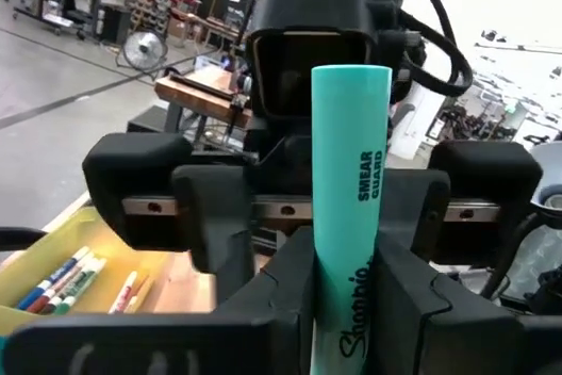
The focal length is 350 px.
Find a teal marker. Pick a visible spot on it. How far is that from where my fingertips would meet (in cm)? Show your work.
Where the fingertips would meet: at (345, 246), depth ≈ 11.0 cm
Teal marker: at (350, 174), depth ≈ 7.5 cm
Ahead = object depth − fingertip depth = 7.5 − 11.0 = -3.5 cm
Right of the fingertips ≈ -0.2 cm
Down from the fingertips ≈ -2.2 cm
Total distance = √(ahead² + right² + down²) = √((-3.5)² + (-0.2)² + (-2.2)²) = 4.1 cm
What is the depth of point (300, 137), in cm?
15.4
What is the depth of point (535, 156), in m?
0.56
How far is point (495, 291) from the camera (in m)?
0.65
